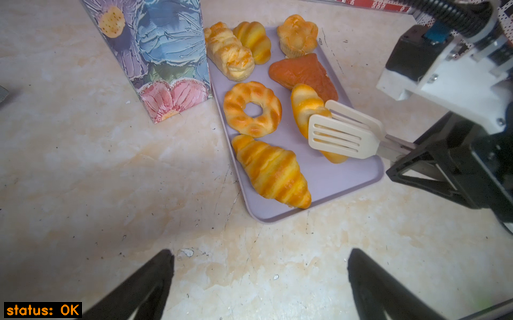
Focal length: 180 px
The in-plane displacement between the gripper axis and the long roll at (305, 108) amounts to 69 mm to the right and 30 mm up.
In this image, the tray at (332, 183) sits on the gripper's right.
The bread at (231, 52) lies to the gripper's left.
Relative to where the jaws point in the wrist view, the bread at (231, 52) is 101 mm up.
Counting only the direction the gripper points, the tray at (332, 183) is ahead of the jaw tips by 202 mm.
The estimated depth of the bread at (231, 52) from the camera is 322 mm.
